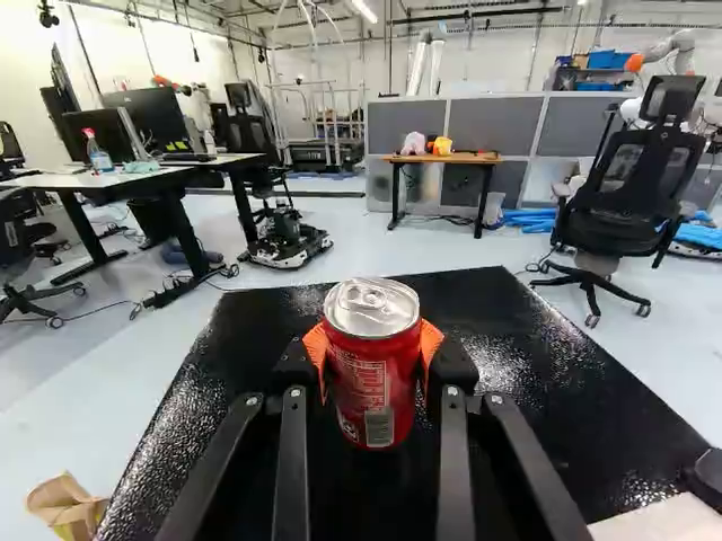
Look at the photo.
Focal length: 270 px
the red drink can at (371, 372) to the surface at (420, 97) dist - 305.4 centimeters
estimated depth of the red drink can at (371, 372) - 14.3 centimeters
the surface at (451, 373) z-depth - 13.2 centimeters
